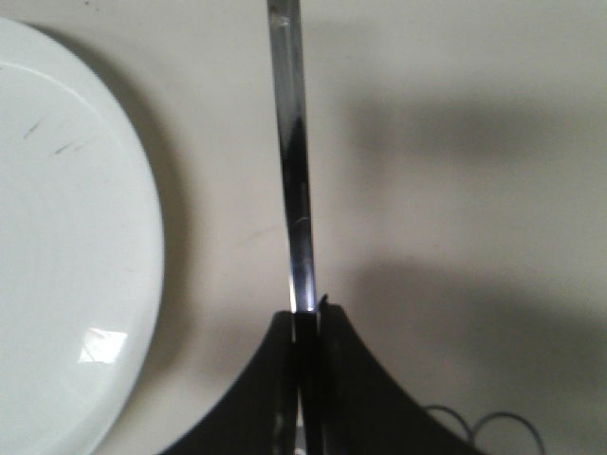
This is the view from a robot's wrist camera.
distance from camera to the point at (x=68, y=121) (cm)?
Answer: about 18.3 cm
Not the pixel distance, the real one: how far is the point at (x=366, y=190) from the point at (x=115, y=111) (cm)?
Answer: about 9.4 cm
Out of the point at (x=180, y=255) and the point at (x=391, y=393), which one is the farther away?
Answer: the point at (x=180, y=255)
What's the depth to the point at (x=468, y=151) (cm)?
Answer: about 17.1 cm
